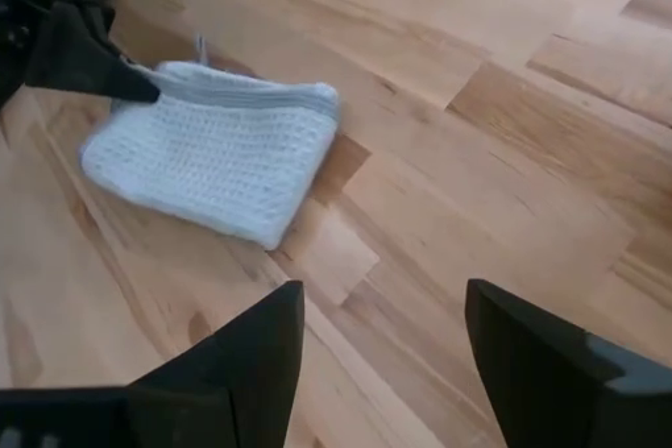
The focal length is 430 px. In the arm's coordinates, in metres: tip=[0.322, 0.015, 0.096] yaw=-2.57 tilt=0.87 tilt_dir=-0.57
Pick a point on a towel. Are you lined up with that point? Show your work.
Towel: at (207, 156)
Where the gripper would land if lowered vertically: (475, 349)
Offset right in the picture ≈ -0.154 m
Offset up in the picture ≈ 0.131 m
Picture right, in the arm's axes = (cos(yaw), sin(yaw)) = (cos(-2.57), sin(-2.57)) = (-0.841, -0.541)
Picture up, in the arm's axes = (-sin(yaw), cos(yaw)) = (0.541, -0.841)
Move = offset right × picture right + offset up × picture up = -0.154 × (-0.841, -0.541) + 0.131 × (0.541, -0.841) = (0.200, -0.027) m
Goal = tip + move = (0.322, 0.015) + (0.200, -0.027) = (0.522, -0.012) m
Length of the move = √(0.200² + (-0.027)²) = 0.202 m
Lined up (within 0.02 m)? 0.202 ≥ 0.02, so no
